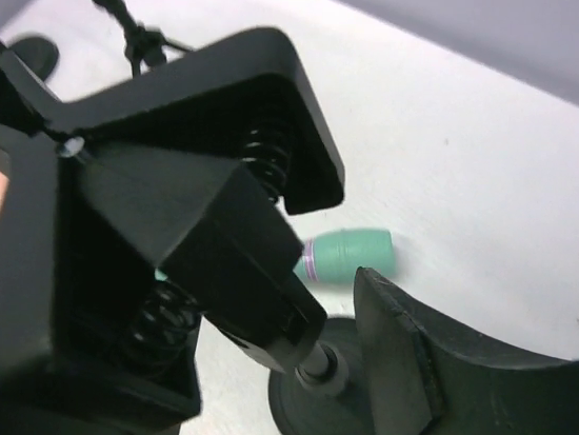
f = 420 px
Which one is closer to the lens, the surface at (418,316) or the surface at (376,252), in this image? The surface at (418,316).
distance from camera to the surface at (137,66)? 410 mm.
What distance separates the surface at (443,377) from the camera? 68 mm.
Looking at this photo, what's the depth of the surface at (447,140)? 385 mm.
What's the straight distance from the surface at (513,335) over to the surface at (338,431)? 148 mm.
